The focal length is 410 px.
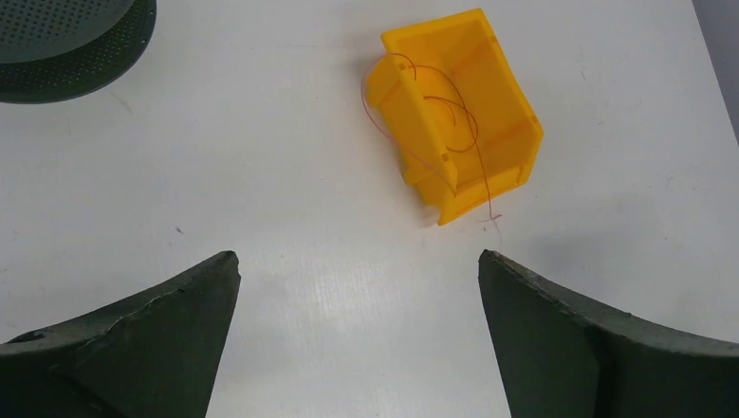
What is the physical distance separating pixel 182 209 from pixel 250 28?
0.627 ft

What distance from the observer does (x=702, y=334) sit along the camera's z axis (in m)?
0.53

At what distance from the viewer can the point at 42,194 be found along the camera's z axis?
1.038 ft

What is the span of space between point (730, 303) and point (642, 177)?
215mm

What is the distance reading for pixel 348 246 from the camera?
15.44 inches

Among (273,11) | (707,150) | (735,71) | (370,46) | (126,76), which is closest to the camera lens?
(126,76)

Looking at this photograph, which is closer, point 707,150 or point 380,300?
point 380,300

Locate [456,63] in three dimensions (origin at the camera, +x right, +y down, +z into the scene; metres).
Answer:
(0.094, -0.156, 0.445)

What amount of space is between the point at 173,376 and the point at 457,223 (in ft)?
1.22

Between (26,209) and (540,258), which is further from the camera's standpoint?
(540,258)

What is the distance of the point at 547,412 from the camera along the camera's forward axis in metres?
0.10

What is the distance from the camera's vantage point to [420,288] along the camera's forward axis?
0.41m

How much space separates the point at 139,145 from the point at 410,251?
0.26m

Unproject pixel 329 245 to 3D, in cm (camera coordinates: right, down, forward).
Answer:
(-3.8, 3.4, 38.6)

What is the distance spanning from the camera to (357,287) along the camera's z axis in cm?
38.7

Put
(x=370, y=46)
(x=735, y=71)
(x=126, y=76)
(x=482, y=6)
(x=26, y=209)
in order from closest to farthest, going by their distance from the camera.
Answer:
(x=26, y=209), (x=126, y=76), (x=370, y=46), (x=482, y=6), (x=735, y=71)

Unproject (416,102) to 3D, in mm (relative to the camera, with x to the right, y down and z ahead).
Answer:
(41, -92, 358)

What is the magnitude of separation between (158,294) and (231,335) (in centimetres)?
26.6

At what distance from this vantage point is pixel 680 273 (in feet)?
1.77

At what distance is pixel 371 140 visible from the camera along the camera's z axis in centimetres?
42.3

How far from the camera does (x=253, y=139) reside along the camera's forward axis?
0.38 metres

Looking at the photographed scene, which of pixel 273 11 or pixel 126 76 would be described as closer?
pixel 126 76

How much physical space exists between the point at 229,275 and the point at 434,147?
0.26m
